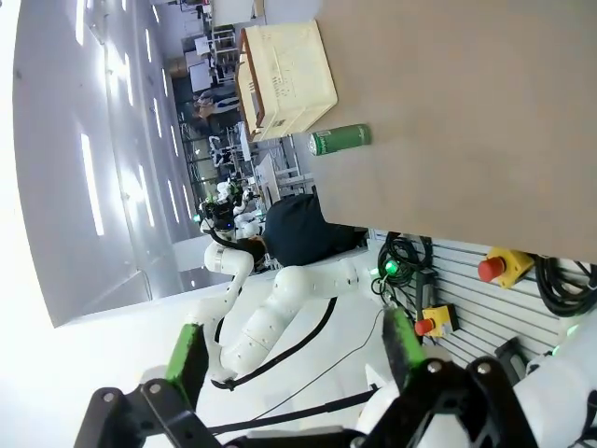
Estimate depth: the can @ 341,139. Report lengths in feet. Tell me briefly. Approximately 2.3 ft.
Tell which is farther away: the basket @ 288,85 or the point at 210,33. Tell me briefly. That would be the point at 210,33.
Under 8.7 ft from the camera, the point at 143,80? no
How far back from the lens is the point at 298,165 (feet)? Tell me briefly. Somewhere near 15.2 ft.
between the point at 383,109 and the point at 59,158 which is further from camera
Tell me briefly. That's the point at 59,158.
